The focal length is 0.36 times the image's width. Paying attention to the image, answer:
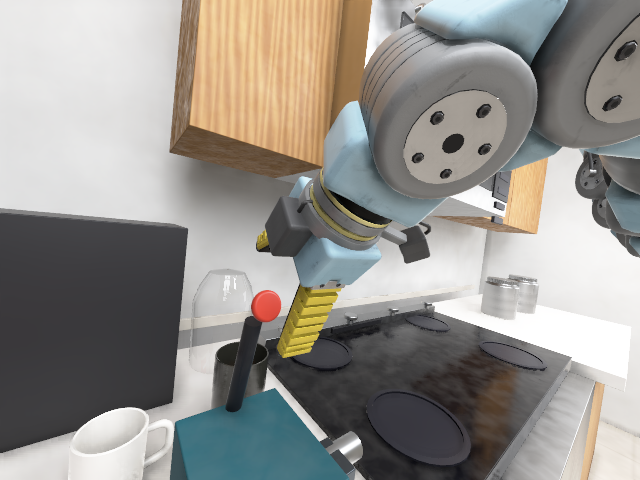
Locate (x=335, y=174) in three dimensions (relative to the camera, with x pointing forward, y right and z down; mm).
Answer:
(136, 9, -36)

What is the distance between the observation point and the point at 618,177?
0.163 meters

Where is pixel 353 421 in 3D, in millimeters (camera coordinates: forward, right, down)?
(525, 71, 384)

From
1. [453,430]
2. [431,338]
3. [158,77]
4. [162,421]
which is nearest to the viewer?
[162,421]

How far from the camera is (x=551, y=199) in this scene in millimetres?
2378

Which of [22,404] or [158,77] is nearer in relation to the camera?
[22,404]

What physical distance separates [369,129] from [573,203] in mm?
3136

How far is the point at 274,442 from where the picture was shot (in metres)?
0.295

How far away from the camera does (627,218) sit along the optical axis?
18.8cm

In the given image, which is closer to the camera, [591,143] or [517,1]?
[517,1]

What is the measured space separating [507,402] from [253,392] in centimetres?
65.8

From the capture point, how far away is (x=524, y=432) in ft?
1.911

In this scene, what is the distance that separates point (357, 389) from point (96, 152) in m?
1.040

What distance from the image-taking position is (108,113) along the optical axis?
2.568ft

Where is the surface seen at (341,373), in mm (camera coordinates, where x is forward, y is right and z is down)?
(700, 61, 376)

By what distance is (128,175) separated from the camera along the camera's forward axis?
0.828 meters

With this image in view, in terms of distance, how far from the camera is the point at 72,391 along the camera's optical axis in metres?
0.436

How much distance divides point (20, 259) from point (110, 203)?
0.498m

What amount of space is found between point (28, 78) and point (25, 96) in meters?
0.050

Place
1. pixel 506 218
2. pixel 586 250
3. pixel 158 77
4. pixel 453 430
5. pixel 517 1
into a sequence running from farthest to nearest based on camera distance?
1. pixel 586 250
2. pixel 506 218
3. pixel 158 77
4. pixel 453 430
5. pixel 517 1

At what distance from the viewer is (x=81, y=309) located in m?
0.433

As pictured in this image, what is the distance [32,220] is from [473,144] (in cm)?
58.7

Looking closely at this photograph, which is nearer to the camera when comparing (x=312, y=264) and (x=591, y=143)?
(x=591, y=143)
